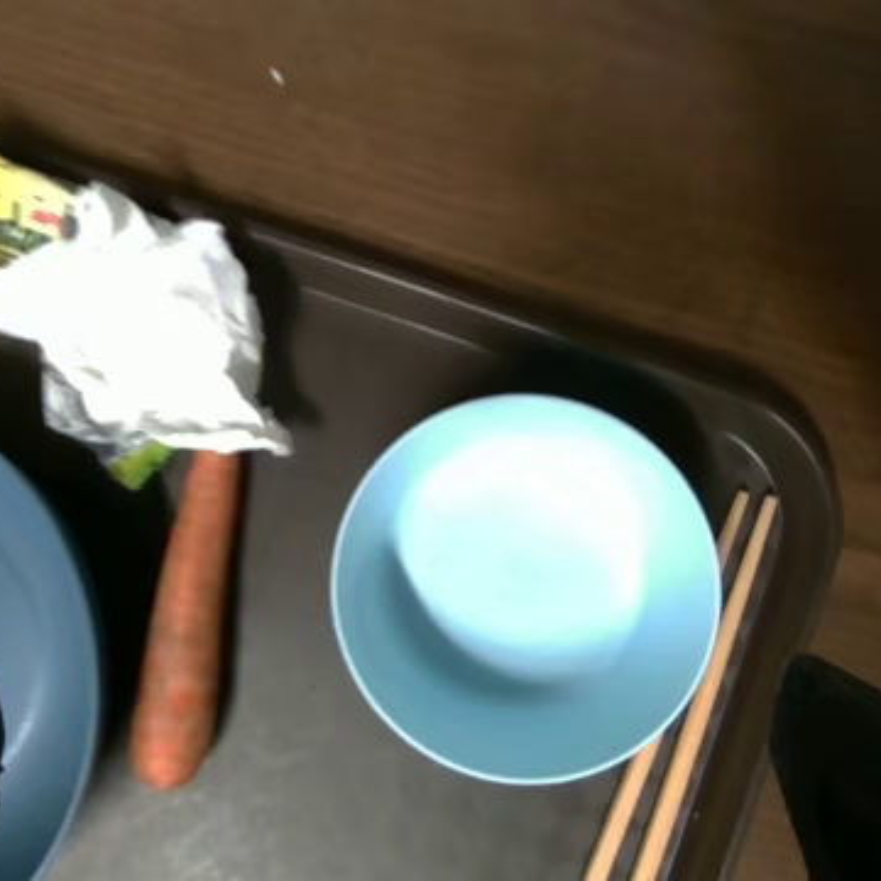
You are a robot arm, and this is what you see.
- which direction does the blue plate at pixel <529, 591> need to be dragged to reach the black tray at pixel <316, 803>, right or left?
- Left
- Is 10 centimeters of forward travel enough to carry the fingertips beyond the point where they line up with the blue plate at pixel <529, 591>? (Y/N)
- N
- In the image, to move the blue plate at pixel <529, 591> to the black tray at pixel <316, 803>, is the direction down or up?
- Down
